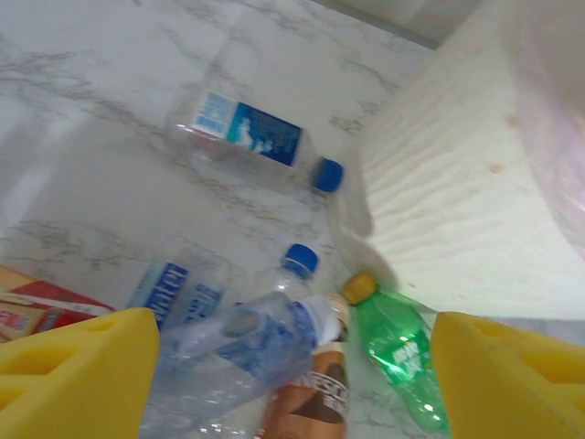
Given the green bottle and the white cap at [324, 315], which one is farther from the end-effector's fingertips?
A: the green bottle B: the white cap
Answer: A
Should a helper move the blue label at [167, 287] left or right, as seen here, to put it in line with the gripper?
A: right B: left
Answer: A
If the gripper moves 20 cm straight forward, do its fingertips overshoot the position level with the blue label?
A: Yes B: No
Answer: A
